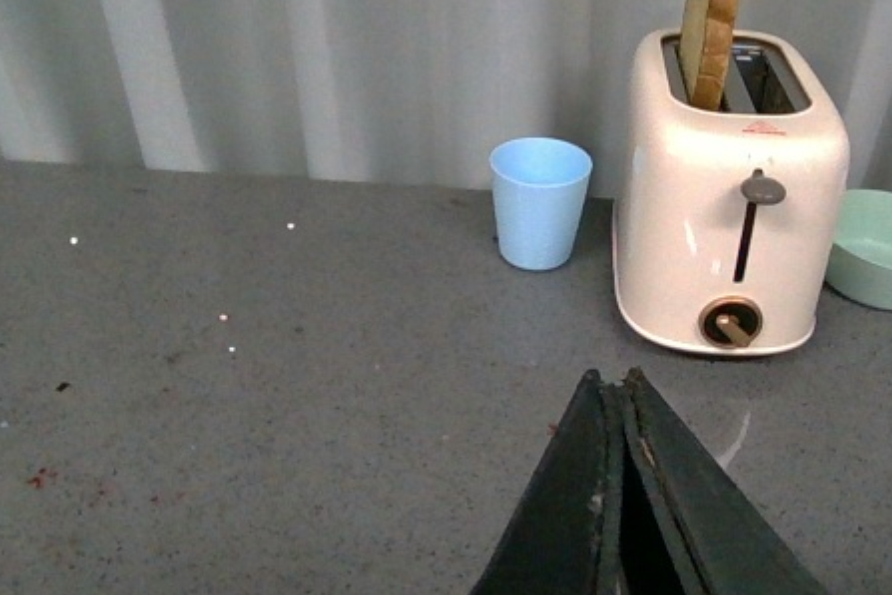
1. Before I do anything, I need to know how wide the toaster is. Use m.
About 0.133 m.
